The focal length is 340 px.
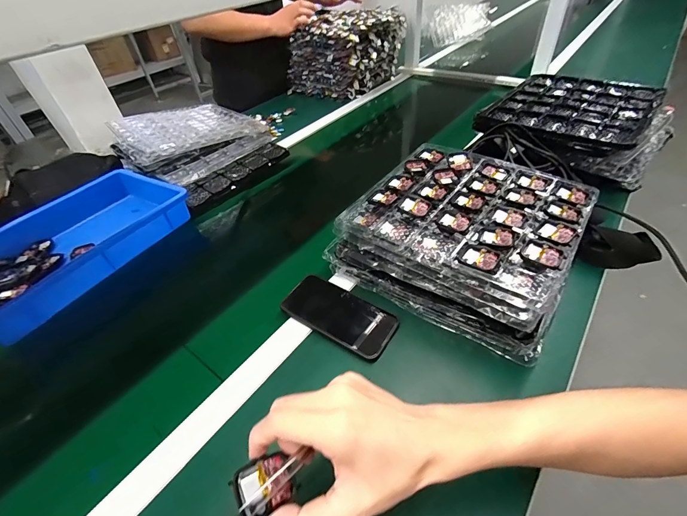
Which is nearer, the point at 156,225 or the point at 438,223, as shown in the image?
the point at 438,223

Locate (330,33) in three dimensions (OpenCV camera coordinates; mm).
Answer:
(-39, -667, 1010)

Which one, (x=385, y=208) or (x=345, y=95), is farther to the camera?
(x=345, y=95)

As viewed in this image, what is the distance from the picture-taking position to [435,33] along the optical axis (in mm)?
1539

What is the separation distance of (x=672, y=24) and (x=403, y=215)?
89.79 inches

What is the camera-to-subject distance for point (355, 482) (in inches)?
9.40

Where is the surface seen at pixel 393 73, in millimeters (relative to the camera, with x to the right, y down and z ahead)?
(184, -680, 1248)

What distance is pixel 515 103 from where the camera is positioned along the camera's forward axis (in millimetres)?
714

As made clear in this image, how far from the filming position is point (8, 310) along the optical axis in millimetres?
492

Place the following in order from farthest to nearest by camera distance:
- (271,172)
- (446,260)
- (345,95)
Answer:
(345,95) → (271,172) → (446,260)

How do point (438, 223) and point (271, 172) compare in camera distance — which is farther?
point (271, 172)

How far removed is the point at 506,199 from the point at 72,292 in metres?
0.694

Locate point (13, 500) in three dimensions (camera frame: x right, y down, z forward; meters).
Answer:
(-0.342, 0.251, 0.352)

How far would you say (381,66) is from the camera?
117.8cm

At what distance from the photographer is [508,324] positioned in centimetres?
38.7

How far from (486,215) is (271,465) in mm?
390

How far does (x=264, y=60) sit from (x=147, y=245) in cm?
86.3

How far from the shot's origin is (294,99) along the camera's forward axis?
1213 millimetres

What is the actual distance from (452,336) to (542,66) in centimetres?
100.2

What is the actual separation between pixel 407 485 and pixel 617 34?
2836 mm

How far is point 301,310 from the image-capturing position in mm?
479

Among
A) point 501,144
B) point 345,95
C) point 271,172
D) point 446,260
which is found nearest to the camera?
point 446,260

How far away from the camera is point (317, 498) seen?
244 millimetres
